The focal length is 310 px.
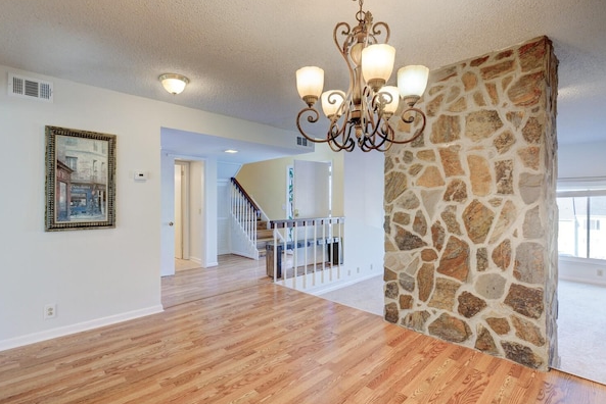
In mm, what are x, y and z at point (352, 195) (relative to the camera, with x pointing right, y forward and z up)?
(886, 5587, 119)

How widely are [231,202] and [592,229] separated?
23.4 feet

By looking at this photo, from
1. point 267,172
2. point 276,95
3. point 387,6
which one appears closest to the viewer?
point 387,6

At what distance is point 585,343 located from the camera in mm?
3295

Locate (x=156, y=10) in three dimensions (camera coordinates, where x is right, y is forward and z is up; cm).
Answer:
(-86, 180, 112)

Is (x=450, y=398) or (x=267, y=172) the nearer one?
(x=450, y=398)

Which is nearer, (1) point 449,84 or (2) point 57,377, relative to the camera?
(2) point 57,377

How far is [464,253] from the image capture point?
2527mm

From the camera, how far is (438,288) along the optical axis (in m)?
2.67

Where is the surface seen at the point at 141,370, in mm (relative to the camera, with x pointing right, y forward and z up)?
(-1161, 2167, -1215)

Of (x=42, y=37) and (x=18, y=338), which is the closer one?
(x=42, y=37)

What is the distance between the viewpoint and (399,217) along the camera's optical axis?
117 inches

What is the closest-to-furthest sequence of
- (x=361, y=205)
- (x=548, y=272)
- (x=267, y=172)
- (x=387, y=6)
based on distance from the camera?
(x=387, y=6) → (x=548, y=272) → (x=361, y=205) → (x=267, y=172)

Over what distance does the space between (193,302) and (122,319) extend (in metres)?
0.78

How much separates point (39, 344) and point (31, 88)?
2.20 meters

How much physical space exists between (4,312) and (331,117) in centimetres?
308

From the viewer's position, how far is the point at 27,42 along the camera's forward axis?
2.13 metres

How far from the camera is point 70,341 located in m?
2.64

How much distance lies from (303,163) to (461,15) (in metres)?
4.22

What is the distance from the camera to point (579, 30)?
201cm

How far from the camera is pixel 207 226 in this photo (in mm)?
5821

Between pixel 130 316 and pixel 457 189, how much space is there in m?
3.39

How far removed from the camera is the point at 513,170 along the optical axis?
2292mm
